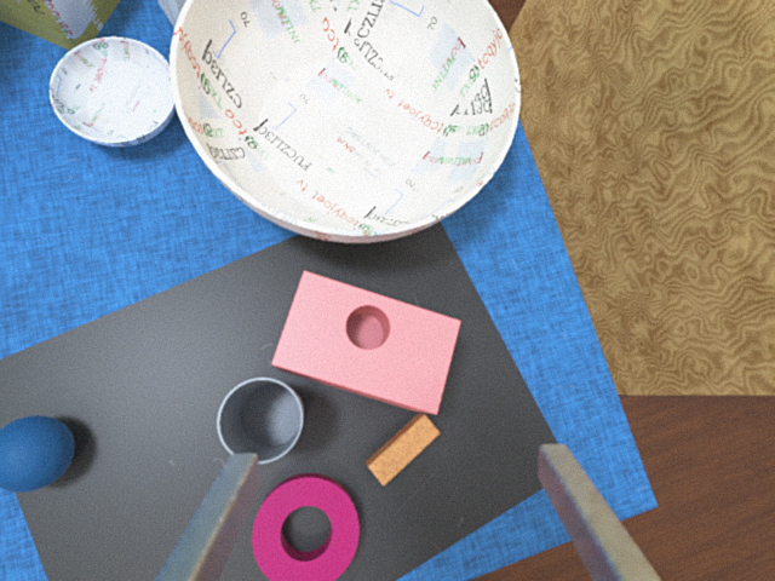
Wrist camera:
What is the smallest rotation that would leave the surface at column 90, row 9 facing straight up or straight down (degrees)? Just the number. 90
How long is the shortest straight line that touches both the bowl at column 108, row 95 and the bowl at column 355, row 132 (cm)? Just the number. 2.5
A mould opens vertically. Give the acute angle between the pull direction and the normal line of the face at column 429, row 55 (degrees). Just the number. 54
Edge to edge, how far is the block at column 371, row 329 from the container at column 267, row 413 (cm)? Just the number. 0.7
